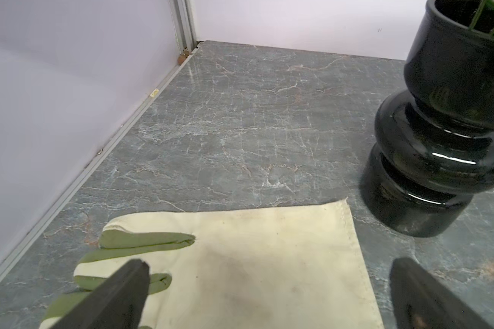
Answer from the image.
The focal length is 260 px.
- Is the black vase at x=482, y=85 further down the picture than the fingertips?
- No.
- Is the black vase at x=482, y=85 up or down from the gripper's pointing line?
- Go up.
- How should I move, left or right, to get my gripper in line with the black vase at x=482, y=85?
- Should be right.
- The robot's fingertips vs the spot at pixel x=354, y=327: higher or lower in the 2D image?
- In the 2D image, the robot's fingertips appear higher than the spot at pixel x=354, y=327.
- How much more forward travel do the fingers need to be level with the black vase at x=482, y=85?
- Still 8.1 cm.
